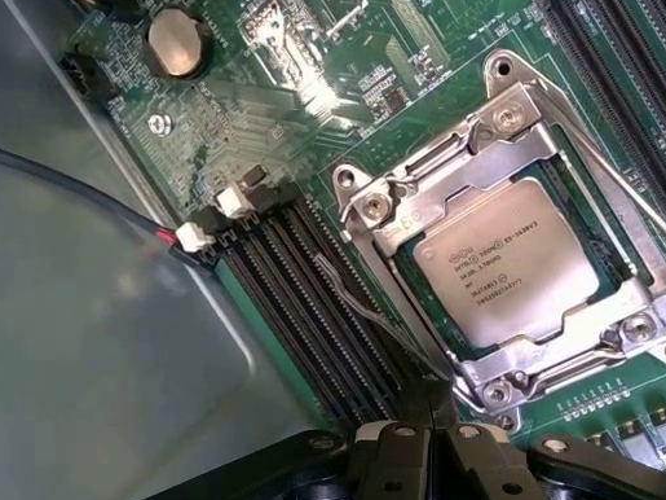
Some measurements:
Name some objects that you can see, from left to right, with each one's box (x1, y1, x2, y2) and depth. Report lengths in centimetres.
- silver screw: [147, 114, 173, 137]; 17.6 cm
- black memory slot: [224, 247, 362, 429]; 17.6 cm
- black memory slot: [247, 236, 380, 421]; 17.4 cm
- black memory slot: [264, 220, 396, 417]; 17.5 cm
- silver screw: [336, 170, 354, 189]; 16.4 cm
- silver screw: [363, 194, 391, 222]; 15.6 cm
- silver screw: [493, 104, 524, 135]; 13.8 cm
- silver screw: [543, 439, 569, 453]; 10.4 cm
- silver screw: [622, 313, 657, 343]; 14.3 cm

